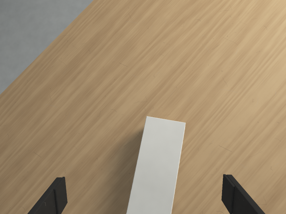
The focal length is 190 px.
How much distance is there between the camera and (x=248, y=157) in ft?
0.821

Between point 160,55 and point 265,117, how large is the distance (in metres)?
0.178

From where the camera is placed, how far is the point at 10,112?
1.121 feet

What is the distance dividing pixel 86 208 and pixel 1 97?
259 millimetres

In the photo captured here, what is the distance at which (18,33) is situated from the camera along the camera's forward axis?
1.230 m

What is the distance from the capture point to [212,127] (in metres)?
0.269

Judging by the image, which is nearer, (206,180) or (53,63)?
(206,180)

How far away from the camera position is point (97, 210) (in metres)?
0.270

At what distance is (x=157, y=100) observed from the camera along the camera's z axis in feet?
0.966

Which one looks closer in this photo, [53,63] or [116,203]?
[116,203]

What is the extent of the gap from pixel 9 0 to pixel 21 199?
1.545 meters

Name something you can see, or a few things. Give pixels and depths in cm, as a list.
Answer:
- block (157,167): 22.6 cm

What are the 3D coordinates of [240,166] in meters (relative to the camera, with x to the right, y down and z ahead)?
(0.128, 0.078, 0.249)

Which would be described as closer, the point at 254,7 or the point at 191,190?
the point at 191,190

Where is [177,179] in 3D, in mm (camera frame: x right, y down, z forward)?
(47, 99, 260)

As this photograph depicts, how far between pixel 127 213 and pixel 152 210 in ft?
0.097

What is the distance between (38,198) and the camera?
29.1 centimetres

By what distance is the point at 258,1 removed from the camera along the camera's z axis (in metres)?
0.304
